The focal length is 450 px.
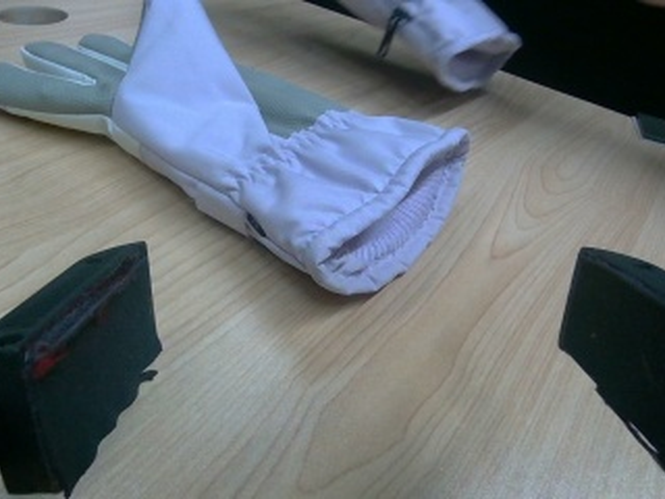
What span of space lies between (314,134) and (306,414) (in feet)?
0.371

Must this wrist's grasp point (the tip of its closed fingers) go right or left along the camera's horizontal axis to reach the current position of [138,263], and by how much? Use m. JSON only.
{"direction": "left", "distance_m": 0.041}

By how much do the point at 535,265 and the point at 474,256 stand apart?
1.09 inches

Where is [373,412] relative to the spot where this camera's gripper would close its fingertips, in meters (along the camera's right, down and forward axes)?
(0.007, 0.042, 0.023)

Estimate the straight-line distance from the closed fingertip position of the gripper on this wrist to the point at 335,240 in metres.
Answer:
0.037

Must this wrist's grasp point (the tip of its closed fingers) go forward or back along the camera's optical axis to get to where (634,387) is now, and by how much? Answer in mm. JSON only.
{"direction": "back", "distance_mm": 38}

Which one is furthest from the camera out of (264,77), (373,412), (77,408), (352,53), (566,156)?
(352,53)

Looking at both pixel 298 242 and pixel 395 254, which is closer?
pixel 298 242

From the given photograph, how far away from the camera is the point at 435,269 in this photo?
0.626 feet

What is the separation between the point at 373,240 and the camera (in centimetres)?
16.9

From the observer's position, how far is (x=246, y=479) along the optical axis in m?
0.116

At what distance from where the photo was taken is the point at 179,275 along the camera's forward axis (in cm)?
16.6

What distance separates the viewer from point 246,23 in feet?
1.301

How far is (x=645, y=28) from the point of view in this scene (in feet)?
1.186

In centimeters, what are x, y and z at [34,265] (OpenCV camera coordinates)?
(-10.8, 0.6, 15.8)

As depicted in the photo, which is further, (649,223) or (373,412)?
(649,223)

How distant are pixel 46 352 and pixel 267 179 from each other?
11.9 cm

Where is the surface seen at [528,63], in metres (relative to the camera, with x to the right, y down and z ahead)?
(0.175, -0.167, 0.408)

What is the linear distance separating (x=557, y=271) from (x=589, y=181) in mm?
96

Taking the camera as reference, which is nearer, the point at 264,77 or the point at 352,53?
the point at 264,77

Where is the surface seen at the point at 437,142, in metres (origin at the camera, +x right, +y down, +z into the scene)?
(0.041, -0.043, 0.181)

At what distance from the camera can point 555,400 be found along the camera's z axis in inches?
5.93

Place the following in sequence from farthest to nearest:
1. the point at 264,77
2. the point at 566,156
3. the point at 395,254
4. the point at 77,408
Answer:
1. the point at 566,156
2. the point at 264,77
3. the point at 395,254
4. the point at 77,408

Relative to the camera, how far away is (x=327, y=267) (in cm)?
15.1

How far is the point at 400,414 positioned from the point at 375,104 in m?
0.221

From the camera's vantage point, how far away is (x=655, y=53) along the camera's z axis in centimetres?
36.2
